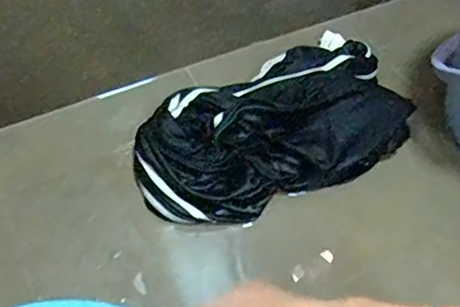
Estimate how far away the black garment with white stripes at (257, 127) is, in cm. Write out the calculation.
Edges: (148, 208), (406, 98)
Physical size ≈ 38.1 cm
Apparent size = √((406 − 148)² + (208 − 98)²) = 280 px
Focal length ≈ 580 px
Distance = focal length × physical size / apparent size = 580 × 38.1 / 280 = 78.9 cm
